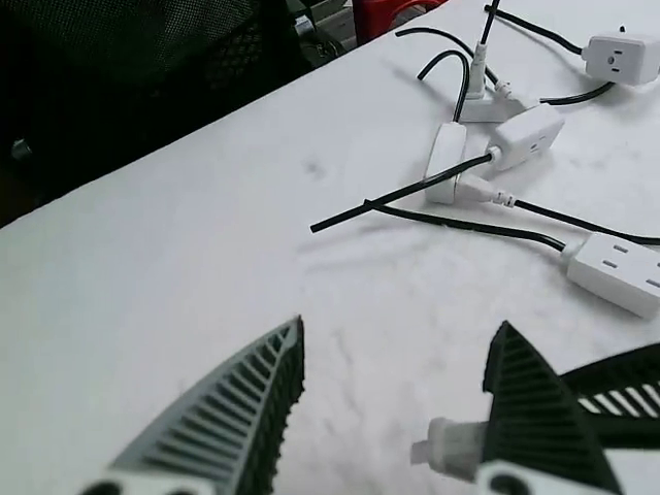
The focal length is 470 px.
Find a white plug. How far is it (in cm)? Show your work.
Location: (528, 133)
Edges: (501, 148), (562, 117)
Span in pixels = √((562 - 501)² + (148 - 117)²) = 68 px
Actual span ≈ 4.0 cm
Distance = focal length · actual span / span in pixels = 470 · 4.0 / 68 = 27.6 cm
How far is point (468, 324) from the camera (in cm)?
23.9
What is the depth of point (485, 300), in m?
0.244
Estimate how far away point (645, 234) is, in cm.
24.6
